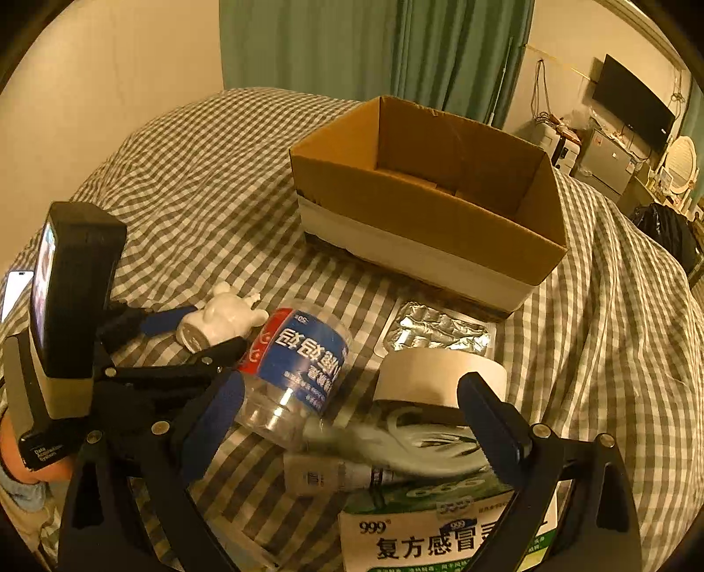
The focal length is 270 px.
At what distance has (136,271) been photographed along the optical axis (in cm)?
22.9

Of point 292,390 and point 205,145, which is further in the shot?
point 205,145

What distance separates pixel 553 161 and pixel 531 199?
153.7 cm

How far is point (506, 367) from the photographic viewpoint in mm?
191

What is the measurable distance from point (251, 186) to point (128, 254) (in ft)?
0.598

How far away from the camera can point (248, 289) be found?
0.239 m

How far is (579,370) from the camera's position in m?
0.166

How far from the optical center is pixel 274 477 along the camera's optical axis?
140mm

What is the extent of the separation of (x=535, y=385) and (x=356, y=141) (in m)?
0.300

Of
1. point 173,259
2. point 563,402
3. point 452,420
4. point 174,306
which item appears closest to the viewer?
point 452,420

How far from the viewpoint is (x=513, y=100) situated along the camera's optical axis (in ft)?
4.322

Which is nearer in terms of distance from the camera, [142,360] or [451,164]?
[142,360]

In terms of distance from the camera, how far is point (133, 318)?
0.147m

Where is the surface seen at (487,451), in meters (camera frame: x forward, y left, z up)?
(0.074, -0.047, -0.054)

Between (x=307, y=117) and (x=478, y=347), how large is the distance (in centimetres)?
49.8

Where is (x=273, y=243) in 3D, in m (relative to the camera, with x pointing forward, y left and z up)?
(0.274, 0.083, 0.054)

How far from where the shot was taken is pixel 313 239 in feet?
0.842

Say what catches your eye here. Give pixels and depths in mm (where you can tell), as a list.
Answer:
- cardboard box [440, 206]: 161 mm
- cable [422, 440]
